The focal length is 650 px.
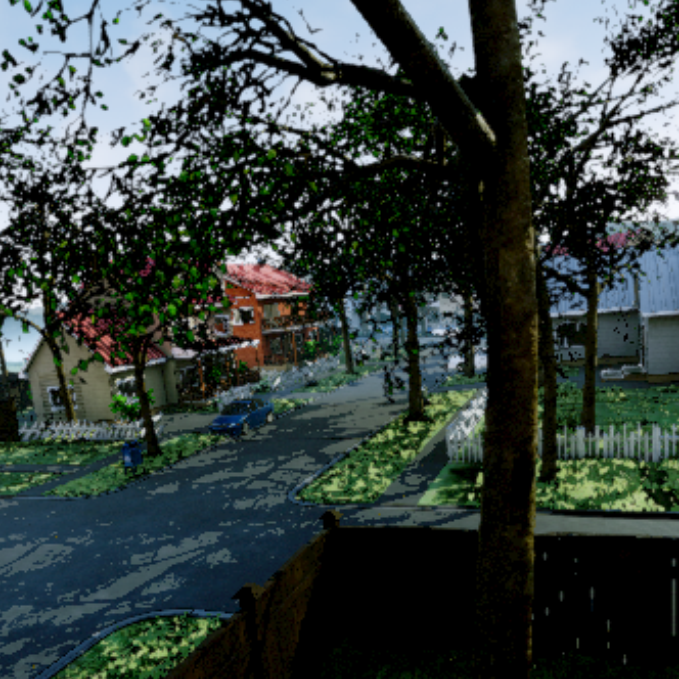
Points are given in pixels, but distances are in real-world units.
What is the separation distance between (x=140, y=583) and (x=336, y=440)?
1431 cm

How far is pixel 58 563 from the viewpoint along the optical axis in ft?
50.8

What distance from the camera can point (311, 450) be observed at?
84.8ft

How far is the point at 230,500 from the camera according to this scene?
19870 mm

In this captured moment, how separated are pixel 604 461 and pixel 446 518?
6.16 metres

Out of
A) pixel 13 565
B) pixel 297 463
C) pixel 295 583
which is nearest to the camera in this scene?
pixel 295 583

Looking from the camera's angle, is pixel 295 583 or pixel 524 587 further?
pixel 295 583

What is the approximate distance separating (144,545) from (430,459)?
34.1ft

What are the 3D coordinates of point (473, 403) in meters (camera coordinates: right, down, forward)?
(5.31, 2.82, 26.92)

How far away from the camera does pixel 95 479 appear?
24034 mm

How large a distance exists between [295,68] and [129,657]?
937 centimetres

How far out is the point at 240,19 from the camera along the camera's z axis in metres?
6.41

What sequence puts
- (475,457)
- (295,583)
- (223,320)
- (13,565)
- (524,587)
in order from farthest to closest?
(223,320), (475,457), (13,565), (295,583), (524,587)

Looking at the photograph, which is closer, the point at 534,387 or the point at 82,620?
the point at 534,387

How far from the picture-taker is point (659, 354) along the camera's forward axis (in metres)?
32.4

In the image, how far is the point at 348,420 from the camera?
31.9m

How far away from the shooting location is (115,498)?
21292 millimetres

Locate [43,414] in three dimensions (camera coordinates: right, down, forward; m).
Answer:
(-16.57, 4.30, 35.05)

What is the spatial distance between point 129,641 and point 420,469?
12.2m

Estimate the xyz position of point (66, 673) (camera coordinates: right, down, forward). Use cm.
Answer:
(-471, 576, 1018)

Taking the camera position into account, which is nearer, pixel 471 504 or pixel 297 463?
pixel 471 504

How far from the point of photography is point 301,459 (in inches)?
968

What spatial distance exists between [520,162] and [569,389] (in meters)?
27.7
